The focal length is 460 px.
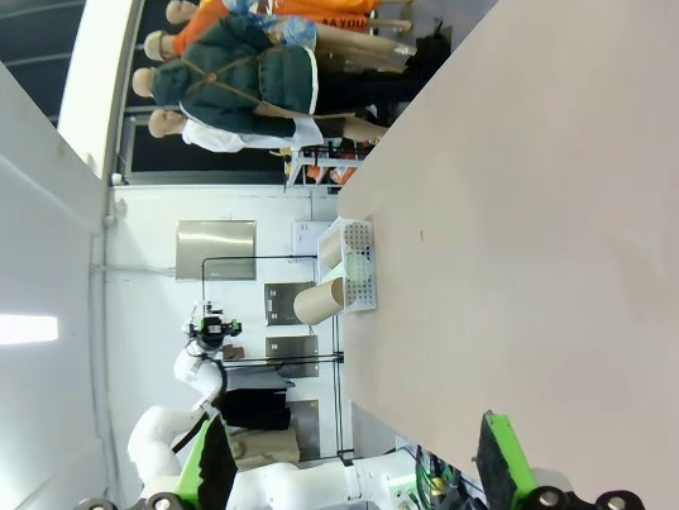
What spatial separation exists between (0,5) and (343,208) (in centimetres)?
530.0

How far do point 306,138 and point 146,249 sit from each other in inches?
97.15

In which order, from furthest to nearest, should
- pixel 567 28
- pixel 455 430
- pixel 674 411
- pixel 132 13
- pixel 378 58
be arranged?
pixel 132 13, pixel 378 58, pixel 455 430, pixel 567 28, pixel 674 411

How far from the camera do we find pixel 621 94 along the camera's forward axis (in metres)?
0.32

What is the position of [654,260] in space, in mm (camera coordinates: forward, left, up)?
(293, -240, 0)

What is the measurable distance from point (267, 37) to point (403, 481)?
207.6 centimetres

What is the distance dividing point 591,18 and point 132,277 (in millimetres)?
4454

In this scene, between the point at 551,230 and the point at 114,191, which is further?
the point at 114,191

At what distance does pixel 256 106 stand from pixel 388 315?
5.076 ft

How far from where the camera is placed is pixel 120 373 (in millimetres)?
3984

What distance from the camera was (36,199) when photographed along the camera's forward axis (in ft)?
8.64

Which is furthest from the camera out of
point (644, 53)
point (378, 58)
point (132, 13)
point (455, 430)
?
point (132, 13)

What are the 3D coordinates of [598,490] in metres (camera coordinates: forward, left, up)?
(0.328, -0.234, -0.208)

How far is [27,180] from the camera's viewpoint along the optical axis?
2.43 meters

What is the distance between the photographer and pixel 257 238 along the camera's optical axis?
4478mm

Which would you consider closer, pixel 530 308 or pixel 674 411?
pixel 674 411

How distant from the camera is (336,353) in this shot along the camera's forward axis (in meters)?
4.49

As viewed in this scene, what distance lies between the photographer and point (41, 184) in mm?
2617

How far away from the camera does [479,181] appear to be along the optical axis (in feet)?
1.82

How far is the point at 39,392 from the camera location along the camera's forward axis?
103.31 inches

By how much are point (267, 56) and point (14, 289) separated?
206.2cm

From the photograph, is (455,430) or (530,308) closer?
(530,308)

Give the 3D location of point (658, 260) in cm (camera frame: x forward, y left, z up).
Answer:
(28.9, -24.0, 0.0)
